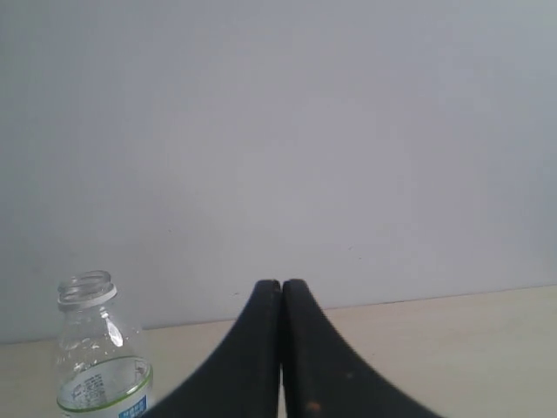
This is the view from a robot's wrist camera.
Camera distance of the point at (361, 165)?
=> The depth is 661 millimetres.
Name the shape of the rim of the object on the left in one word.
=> Round
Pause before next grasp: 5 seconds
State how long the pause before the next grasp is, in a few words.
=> 5 seconds
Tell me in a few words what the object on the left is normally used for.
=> Holding food or drink
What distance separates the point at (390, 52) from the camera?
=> I'd estimate 610 millimetres.
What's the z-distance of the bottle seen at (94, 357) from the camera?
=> 323 millimetres.
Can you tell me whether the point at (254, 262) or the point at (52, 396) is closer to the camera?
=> The point at (52, 396) is closest.
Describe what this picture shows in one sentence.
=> A clear, open glass jar with a label stands at the left of a pale wooden surface in front of a plain wall, with dark gripper fingers reaching in from the bottom.
